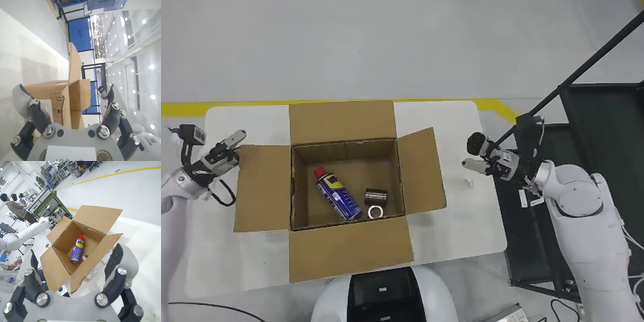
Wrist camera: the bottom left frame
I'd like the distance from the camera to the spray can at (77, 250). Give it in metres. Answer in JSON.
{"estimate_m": 0.528}

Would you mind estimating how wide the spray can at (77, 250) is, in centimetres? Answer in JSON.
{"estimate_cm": 6.7}

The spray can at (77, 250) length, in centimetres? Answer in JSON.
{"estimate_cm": 19.8}

